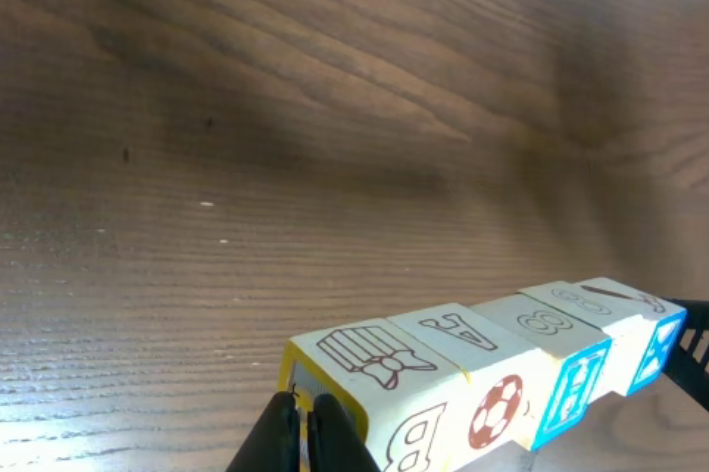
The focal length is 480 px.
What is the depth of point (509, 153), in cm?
31.0
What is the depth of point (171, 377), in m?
0.20
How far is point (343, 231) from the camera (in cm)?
24.6
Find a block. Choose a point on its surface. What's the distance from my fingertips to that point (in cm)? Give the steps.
Where the fingertips would meet: pixel (301, 418), depth ≈ 9.5 cm
Block: pixel (359, 360), depth ≈ 10.3 cm
Forward = object depth - fingertip depth = 10.3 - 9.5 = 0.8 cm
Right of the fingertips ≈ 1.2 cm
Down from the fingertips ≈ -1.0 cm
Total distance = √(forward² + right² + down²) = √(0.8² + 1.2² + (-1.0)²) = 1.8 cm
